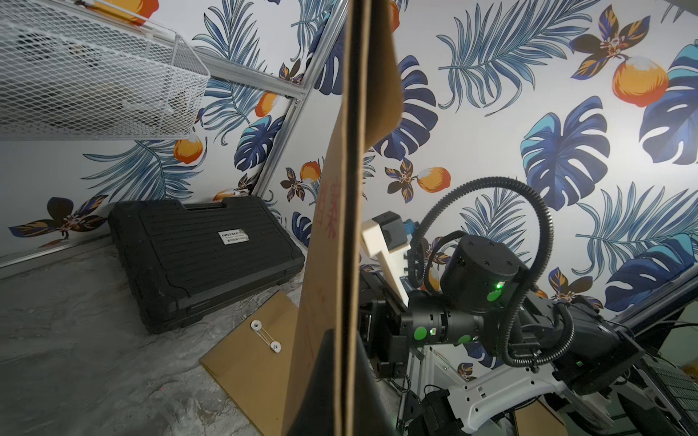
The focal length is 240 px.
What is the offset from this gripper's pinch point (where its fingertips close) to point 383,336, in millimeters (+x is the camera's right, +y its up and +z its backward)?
(42, -78, -163)

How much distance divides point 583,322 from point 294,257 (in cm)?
57.5

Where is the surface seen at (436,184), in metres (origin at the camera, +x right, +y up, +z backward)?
(0.270, 0.062, -0.712)

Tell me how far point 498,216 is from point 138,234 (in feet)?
2.778

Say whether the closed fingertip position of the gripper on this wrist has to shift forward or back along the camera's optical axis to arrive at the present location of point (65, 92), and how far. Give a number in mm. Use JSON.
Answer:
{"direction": "forward", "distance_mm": 157}

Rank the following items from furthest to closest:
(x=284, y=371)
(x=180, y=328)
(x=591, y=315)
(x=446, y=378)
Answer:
(x=446, y=378) → (x=284, y=371) → (x=180, y=328) → (x=591, y=315)

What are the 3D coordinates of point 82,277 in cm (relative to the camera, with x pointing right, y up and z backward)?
(-47.4, -12.1, -44.3)

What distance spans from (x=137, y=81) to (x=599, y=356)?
0.677 m

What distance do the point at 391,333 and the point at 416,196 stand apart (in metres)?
0.543

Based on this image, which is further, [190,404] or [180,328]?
[180,328]

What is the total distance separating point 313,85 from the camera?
0.807m

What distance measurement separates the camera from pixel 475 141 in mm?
651

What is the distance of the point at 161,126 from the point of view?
1.155 ft

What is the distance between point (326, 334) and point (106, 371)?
1.635ft

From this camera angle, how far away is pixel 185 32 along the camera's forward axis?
0.432m

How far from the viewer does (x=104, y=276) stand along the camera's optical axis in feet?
1.518

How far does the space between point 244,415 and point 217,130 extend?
1.936 ft

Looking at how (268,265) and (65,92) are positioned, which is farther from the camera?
(268,265)

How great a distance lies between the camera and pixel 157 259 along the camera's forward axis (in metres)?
0.464

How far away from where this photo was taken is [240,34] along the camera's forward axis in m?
0.519

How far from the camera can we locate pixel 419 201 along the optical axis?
743mm

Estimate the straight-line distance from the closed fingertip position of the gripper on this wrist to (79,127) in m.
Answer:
0.375

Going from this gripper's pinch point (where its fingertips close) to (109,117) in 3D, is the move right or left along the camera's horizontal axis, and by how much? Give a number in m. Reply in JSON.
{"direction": "left", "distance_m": 0.282}

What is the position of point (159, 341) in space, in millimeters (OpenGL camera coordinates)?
(-328, -226, -434)

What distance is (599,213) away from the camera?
577mm

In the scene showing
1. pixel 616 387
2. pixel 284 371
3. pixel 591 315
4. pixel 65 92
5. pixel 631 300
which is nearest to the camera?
pixel 65 92

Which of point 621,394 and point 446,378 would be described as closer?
point 621,394
